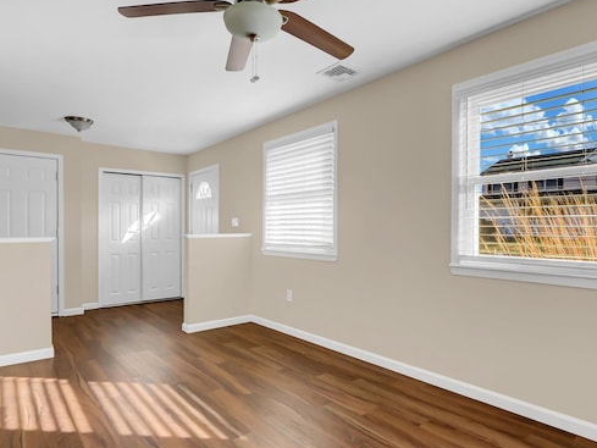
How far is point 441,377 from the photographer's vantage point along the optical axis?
8.99 ft

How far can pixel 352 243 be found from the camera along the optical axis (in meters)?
3.50

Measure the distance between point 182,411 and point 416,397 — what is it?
1.59 metres

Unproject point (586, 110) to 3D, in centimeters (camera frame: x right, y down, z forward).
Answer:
(165, -65, 209)

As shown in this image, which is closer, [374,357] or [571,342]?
[571,342]

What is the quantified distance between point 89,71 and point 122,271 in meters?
3.62

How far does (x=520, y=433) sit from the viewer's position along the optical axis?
210 centimetres

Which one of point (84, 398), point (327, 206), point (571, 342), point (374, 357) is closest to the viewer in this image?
point (571, 342)

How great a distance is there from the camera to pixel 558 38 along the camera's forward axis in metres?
2.17

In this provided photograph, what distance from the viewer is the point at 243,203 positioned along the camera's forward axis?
5170mm

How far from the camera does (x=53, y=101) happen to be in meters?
3.95

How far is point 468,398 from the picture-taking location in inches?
101

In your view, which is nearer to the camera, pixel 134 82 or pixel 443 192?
pixel 443 192

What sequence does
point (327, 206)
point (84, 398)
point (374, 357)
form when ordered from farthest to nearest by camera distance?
point (327, 206), point (374, 357), point (84, 398)

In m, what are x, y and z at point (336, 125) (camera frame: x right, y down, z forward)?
(0.38, -0.97, 3.68)

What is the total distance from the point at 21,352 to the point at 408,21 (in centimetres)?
421

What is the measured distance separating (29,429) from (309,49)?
3031 millimetres

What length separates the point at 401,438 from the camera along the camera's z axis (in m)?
2.11

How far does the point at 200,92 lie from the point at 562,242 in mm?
3205

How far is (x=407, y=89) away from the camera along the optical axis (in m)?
3.01

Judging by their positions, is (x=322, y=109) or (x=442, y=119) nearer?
(x=442, y=119)

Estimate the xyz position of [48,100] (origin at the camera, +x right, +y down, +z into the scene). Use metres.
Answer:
(-2.52, -1.25, 3.92)

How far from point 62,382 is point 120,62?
8.32 ft
